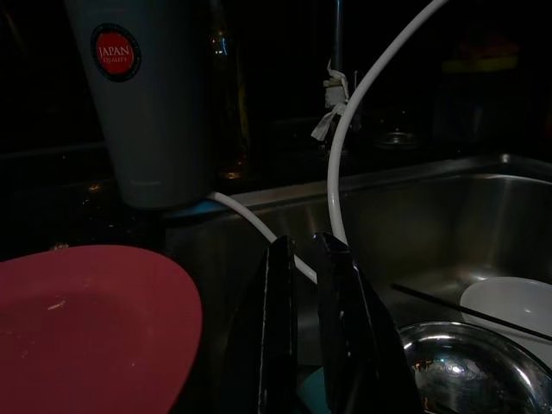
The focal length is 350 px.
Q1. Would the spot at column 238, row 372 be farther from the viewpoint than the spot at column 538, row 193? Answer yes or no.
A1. No

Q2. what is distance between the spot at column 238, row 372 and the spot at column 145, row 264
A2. 0.202 m

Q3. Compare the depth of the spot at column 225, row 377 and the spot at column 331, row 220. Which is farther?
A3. The spot at column 331, row 220

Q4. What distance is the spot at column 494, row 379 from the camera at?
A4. 0.340 m

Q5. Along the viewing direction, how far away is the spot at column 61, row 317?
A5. 0.224 m

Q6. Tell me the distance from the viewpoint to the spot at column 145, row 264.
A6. 0.246 m

